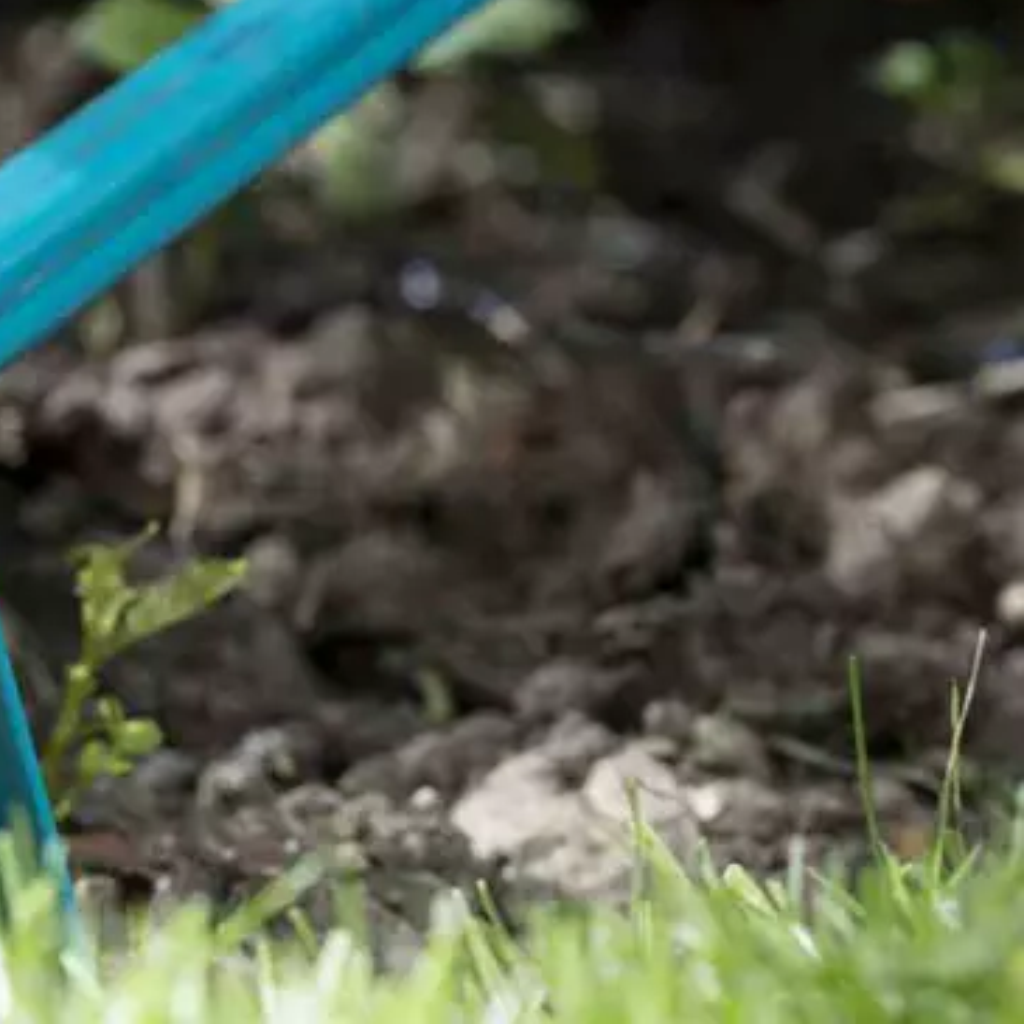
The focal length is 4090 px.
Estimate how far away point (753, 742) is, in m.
0.525
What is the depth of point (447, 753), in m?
0.523
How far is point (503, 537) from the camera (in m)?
0.591
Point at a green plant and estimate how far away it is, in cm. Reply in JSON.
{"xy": [105, 641], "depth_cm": 50.2}
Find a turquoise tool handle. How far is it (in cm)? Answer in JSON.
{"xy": [237, 93], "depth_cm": 49.7}
